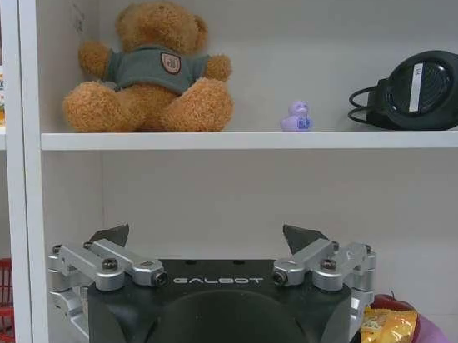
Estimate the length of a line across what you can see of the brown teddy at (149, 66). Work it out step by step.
Actual size ≈ 22.1 cm
Edges: (82, 66), (231, 66)
Apparent size = 231 − 82 = 149 px
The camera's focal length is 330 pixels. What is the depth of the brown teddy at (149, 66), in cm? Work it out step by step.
Distance = focal length × actual size / apparent size = 330 × 22.1 / 149 = 48.9 cm
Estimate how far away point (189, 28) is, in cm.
50.5
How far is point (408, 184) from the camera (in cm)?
59.6
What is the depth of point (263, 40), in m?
0.58
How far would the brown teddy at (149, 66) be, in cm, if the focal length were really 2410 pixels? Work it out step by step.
Distance = focal length × actual size / apparent size = 2410 × 22.1 / 149 = 357.5 cm
